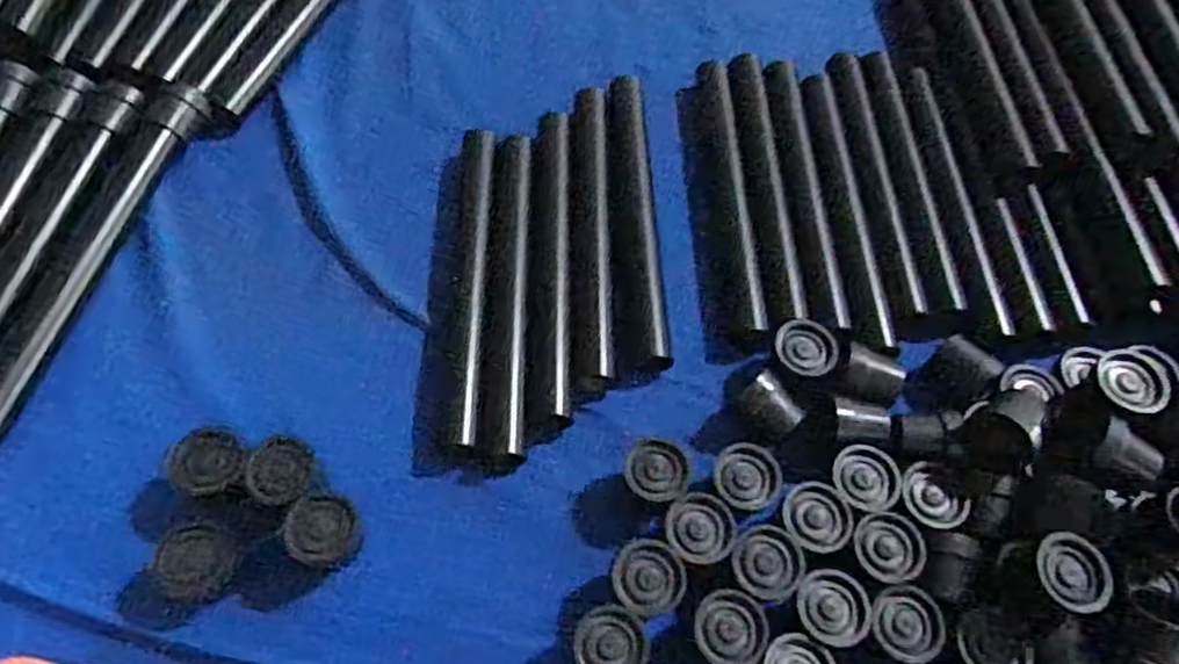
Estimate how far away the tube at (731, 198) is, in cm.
50.4
